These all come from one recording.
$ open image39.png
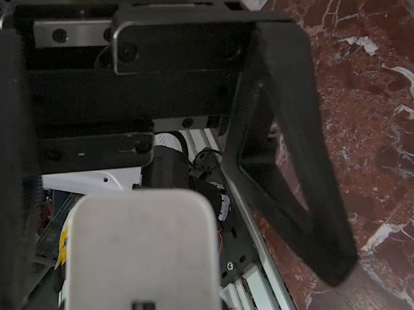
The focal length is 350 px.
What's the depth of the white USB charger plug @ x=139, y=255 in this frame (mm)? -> 74 mm.
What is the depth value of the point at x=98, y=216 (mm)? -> 72 mm.
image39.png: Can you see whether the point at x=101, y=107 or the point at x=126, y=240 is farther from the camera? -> The point at x=101, y=107.
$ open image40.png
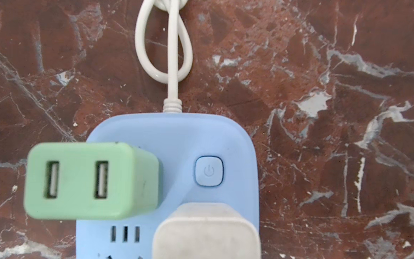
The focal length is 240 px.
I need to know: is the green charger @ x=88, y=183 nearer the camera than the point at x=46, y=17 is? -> Yes.
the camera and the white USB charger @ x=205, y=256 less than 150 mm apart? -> Yes.
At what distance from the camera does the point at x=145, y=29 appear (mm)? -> 177 mm.
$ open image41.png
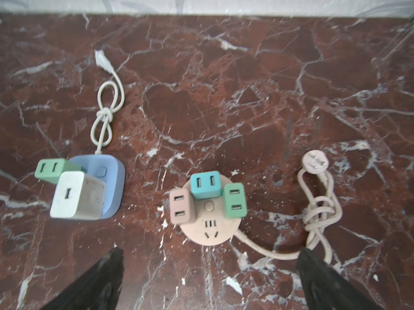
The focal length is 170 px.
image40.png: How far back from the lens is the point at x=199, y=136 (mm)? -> 129 mm.
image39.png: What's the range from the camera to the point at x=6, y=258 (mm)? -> 77 mm.
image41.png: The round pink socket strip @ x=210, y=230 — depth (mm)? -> 252 mm.
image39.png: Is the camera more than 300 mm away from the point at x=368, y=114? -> Yes.
